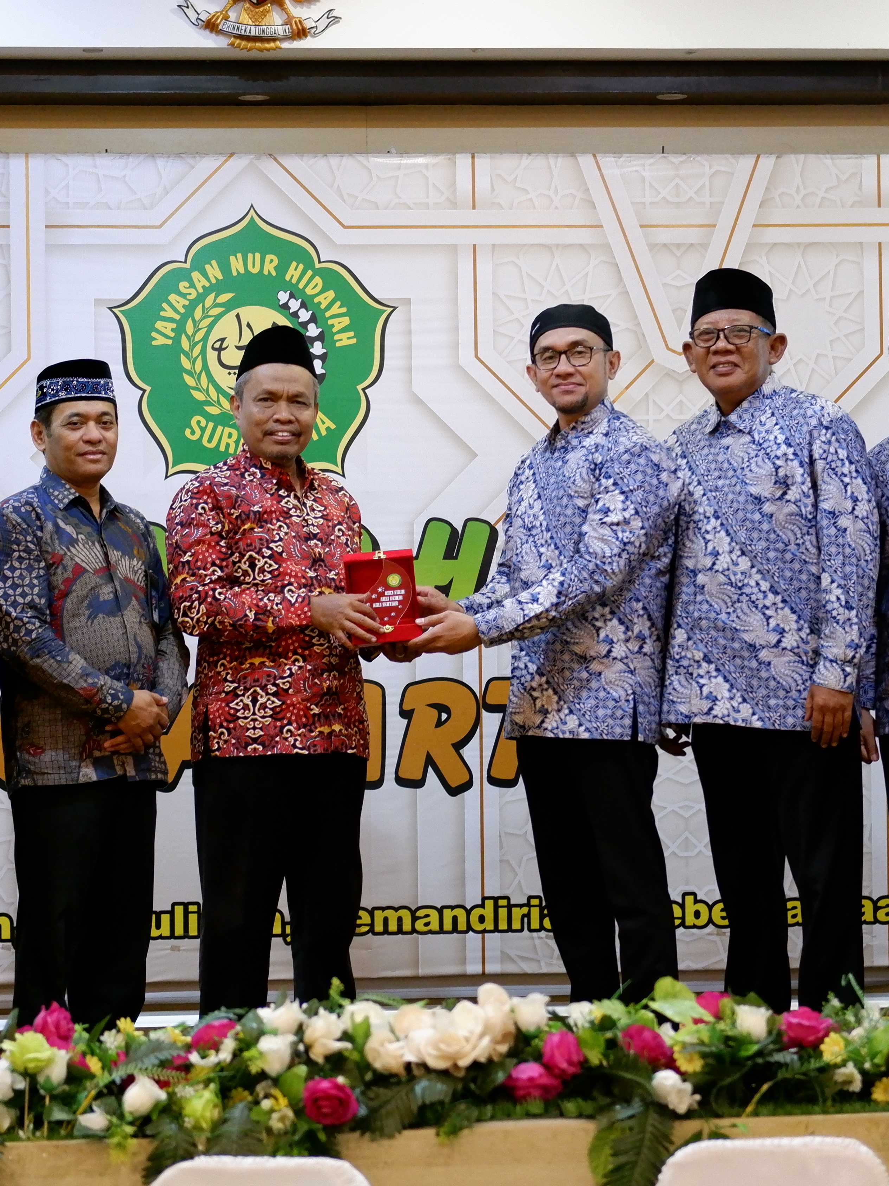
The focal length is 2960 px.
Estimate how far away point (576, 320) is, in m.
6.307
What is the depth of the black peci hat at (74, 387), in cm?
645.0
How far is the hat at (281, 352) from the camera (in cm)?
628.0
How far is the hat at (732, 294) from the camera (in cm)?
628.0
